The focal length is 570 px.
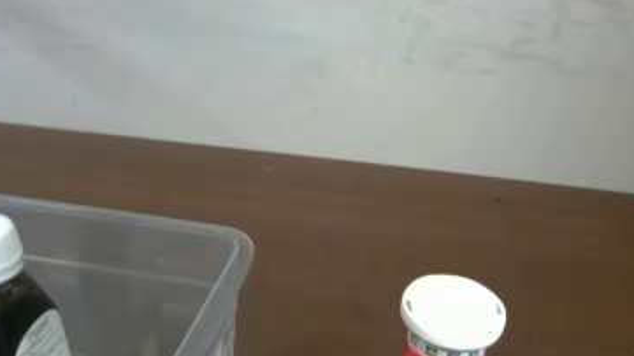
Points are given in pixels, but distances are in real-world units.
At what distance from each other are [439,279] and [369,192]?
378 mm

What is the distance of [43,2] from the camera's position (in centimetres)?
61.7

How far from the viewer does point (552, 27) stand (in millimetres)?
542

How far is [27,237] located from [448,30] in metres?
0.416

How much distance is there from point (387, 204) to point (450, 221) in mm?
63

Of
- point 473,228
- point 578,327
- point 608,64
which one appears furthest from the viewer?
point 608,64

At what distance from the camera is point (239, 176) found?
1.916 ft

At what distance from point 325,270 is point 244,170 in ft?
0.637

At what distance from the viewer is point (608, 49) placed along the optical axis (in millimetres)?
541

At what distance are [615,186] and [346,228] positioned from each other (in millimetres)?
318

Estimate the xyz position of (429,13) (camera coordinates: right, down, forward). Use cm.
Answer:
(11.1, -15.9, 55.9)

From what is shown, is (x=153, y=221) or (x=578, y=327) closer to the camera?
(x=153, y=221)

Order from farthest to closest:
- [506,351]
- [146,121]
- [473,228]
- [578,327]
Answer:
1. [146,121]
2. [473,228]
3. [578,327]
4. [506,351]

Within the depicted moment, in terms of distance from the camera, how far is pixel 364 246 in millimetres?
475

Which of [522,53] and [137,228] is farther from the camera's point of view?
[522,53]

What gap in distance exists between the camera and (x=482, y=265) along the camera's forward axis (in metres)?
0.455

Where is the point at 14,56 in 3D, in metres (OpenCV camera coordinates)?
(-0.318, -0.127, 0.647)

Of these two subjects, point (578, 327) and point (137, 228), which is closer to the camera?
point (137, 228)

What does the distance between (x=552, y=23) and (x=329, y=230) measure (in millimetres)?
294

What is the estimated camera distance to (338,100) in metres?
0.610

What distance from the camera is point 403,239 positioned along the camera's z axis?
19.18 inches

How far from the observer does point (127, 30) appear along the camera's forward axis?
0.616 m

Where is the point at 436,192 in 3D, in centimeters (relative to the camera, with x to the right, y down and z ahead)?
(12.3, 1.5, 57.5)
